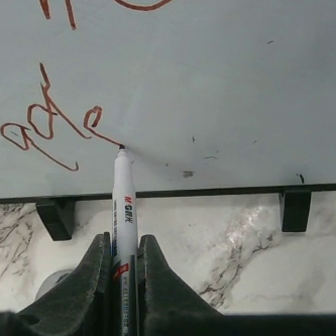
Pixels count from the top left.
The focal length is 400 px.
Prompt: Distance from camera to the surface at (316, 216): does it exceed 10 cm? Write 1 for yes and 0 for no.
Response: 1

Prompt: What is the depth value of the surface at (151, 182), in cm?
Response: Approx. 22.3 cm

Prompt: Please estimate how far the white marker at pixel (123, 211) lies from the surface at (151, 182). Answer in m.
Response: Approx. 0.067 m

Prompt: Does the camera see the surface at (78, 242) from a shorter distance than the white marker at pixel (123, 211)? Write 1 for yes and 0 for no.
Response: 0

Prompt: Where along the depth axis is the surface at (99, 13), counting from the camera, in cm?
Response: Approx. 14.6 cm

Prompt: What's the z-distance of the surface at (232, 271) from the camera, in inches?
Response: Approx. 9.1 in

